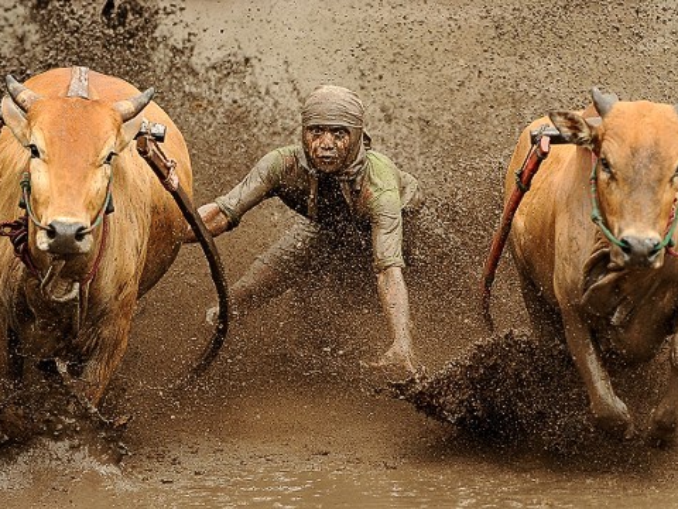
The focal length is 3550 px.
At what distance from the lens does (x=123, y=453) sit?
16.1 metres

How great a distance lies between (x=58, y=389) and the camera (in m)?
15.5

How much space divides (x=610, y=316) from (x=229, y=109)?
8.55m

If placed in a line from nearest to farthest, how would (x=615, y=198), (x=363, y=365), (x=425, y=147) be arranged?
(x=615, y=198) < (x=363, y=365) < (x=425, y=147)

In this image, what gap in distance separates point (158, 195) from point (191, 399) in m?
1.97

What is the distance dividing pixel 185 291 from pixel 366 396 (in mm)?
2483

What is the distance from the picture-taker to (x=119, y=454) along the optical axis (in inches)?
622

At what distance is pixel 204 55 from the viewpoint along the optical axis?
24.3 m

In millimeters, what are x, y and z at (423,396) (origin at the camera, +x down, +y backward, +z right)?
(664, -16624, 393)

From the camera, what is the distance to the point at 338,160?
18.3m

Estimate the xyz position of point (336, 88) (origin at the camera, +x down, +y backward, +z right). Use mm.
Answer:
(-872, -18656, -11)

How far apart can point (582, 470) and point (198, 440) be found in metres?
2.52

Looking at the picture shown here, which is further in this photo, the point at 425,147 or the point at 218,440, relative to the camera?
the point at 425,147

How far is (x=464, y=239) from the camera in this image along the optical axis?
70.6ft

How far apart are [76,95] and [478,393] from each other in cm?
262

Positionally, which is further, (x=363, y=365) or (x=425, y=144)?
(x=425, y=144)

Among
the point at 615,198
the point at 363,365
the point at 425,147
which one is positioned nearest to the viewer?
the point at 615,198

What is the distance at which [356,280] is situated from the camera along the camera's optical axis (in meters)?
19.6

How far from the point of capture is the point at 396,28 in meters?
25.0

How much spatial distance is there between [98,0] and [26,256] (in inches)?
381

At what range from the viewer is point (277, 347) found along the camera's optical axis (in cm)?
2025

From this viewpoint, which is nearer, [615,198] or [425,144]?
[615,198]

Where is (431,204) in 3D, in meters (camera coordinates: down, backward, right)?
(-0.32, -22.34, 0.58)
